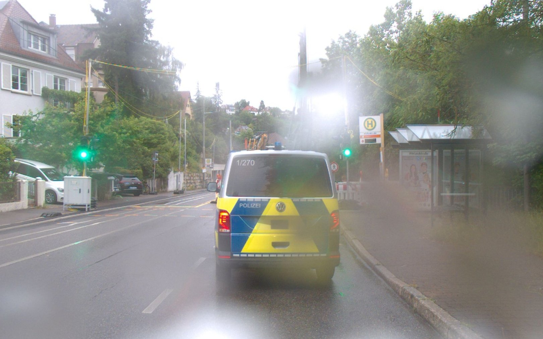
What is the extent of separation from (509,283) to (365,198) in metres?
16.1

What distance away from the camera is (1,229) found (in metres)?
15.0

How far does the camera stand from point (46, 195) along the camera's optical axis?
2301 centimetres

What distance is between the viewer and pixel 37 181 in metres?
22.5

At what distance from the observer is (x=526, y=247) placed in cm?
1036

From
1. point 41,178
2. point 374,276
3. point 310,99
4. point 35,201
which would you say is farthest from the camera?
point 310,99

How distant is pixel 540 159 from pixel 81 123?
69.7 ft

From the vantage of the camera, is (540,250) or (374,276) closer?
(374,276)

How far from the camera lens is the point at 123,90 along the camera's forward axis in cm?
5109

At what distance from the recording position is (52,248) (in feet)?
36.5

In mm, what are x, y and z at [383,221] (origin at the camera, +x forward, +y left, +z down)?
(16946, -3499, 1544)

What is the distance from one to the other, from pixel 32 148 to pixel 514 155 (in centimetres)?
2707

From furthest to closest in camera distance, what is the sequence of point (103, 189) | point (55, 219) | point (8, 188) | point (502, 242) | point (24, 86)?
point (24, 86) > point (103, 189) > point (8, 188) > point (55, 219) > point (502, 242)

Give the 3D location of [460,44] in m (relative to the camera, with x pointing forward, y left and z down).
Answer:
(12.58, -4.37, -2.75)

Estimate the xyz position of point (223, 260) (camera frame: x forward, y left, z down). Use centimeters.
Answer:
(745, 66, 119)

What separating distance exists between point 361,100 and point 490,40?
74.9 ft

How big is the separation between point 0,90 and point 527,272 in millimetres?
33033

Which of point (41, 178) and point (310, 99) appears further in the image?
point (310, 99)

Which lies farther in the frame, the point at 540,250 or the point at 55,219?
the point at 55,219

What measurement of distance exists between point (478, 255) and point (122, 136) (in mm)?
21518

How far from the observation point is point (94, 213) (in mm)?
21565

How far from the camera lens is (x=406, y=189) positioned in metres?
18.6

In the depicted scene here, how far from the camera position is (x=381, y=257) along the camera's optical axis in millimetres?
10161
